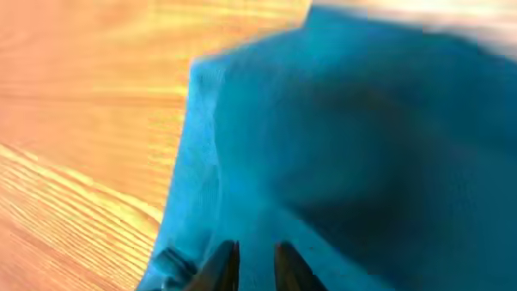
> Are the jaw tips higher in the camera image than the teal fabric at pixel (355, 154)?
No.
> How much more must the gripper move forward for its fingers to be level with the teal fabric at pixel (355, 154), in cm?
About 4.4 cm, forward only.
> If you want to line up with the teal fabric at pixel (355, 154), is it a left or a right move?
That's right.
